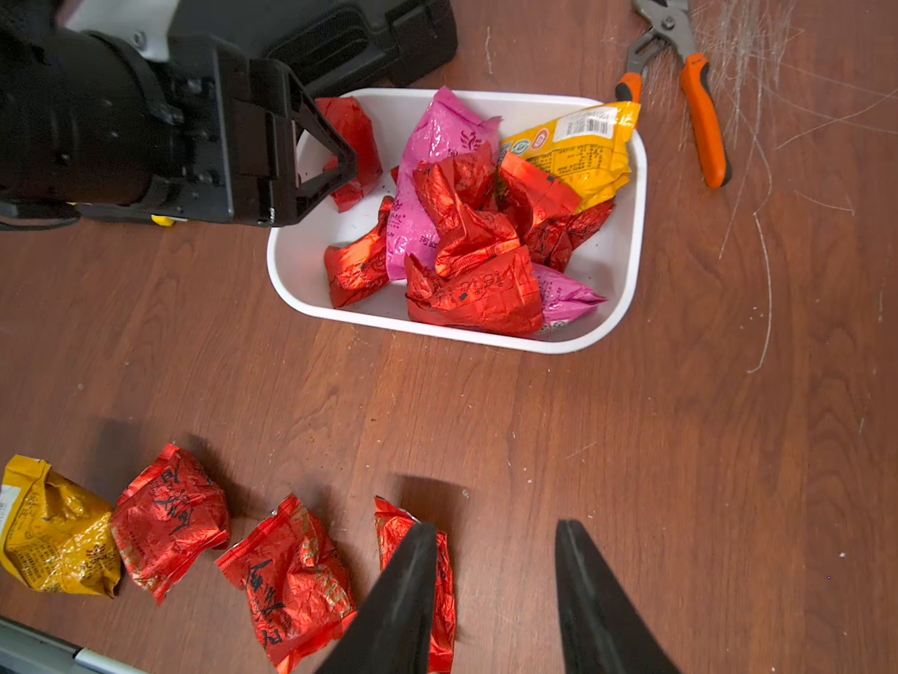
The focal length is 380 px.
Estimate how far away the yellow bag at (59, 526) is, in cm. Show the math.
Real span ≈ 7.4 cm
Edges: (53, 591), (65, 478)
Span in the image = √((65 − 53)² + (591 − 478)²) = 114 px
Distance = focal length × real span / span in the image = 380 × 7.4 / 114 = 24.7 cm
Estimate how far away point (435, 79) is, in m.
0.352
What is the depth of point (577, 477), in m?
0.260
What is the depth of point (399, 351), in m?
0.296
